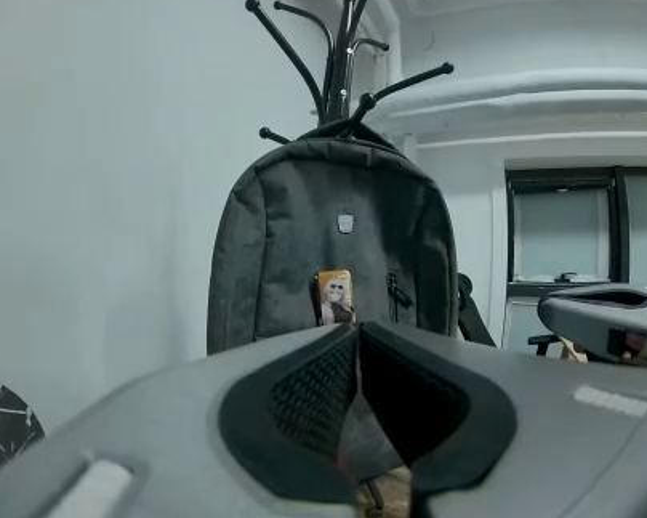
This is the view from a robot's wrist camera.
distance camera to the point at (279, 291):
26.2 cm
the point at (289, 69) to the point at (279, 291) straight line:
135.4 cm
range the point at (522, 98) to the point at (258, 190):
145.0 cm
